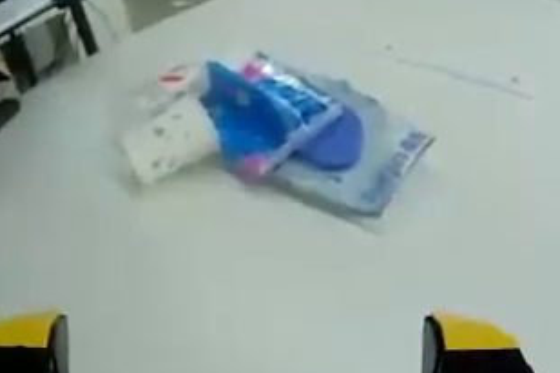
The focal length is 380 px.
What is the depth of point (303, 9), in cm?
73.7
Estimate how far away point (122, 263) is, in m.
0.300
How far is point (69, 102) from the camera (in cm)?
57.9
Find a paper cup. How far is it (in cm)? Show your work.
Location: (176, 136)
Edges: (130, 159), (209, 119)
Apparent size = sqrt((209 - 130)**2 + (159 - 119)**2) = 89 px
Physical size ~ 8.2 cm
Distance from the camera = focal length * physical size / apparent size = 380 * 8.2 / 89 = 35.0 cm
